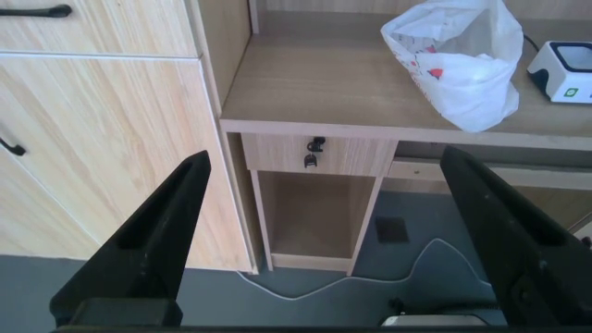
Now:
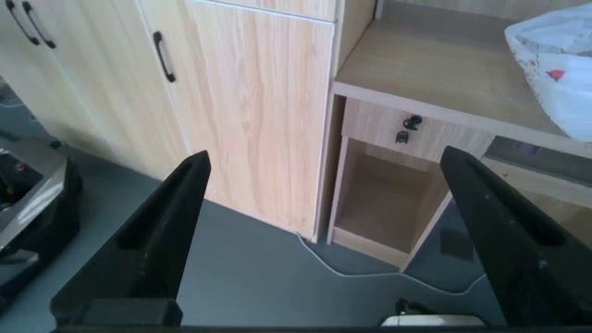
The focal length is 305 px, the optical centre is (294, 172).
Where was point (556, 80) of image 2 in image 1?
[437, 78]
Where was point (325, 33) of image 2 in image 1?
[192, 71]
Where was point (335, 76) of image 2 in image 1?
[220, 113]
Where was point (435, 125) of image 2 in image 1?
[339, 142]
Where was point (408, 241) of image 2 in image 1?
[347, 246]
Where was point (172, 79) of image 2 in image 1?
[21, 151]
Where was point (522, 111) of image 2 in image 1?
[415, 111]
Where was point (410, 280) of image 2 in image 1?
[359, 281]
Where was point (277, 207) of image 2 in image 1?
[204, 253]
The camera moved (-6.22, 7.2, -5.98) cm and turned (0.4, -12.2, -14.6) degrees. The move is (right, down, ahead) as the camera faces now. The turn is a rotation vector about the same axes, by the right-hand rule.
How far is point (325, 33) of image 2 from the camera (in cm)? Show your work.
Same point in image 1: (192, 71)
Lens distortion: small
Without the rotation = (192, 71) rotated by (-0.4, 12.2, 14.6) degrees = (287, 64)
Shift in x = 287 − 325 = -38 px
Pixels from centre = 287 − 294 = -7 px
Depth = (focal length × move right − pixels from centre × move ahead) ÷ shift = (305 × (-6.22) − (-7) × (-5.98)) ÷ (-38) = (-1897.1 − 41.86) ÷ (-38) = -1938.96 ÷ (-38) = 51.0 cm
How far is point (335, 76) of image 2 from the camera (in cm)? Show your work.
Same point in image 1: (220, 113)
Lens distortion: small
Without the rotation = (220, 113) rotated by (-0.4, 12.2, 14.6) degrees = (302, 108)
Shift in x = 302 − 335 = -33 px
Pixels from centre = 302 − 294 = 8 px
Depth = (focal length × move right − pixels from centre × move ahead) ÷ shift = (305 × (-6.22) − 8 × (-5.98)) ÷ (-33) = (-1897.1 − (-47.84)) ÷ (-33) = -1849.26 ÷ (-33) = 56.0 cm
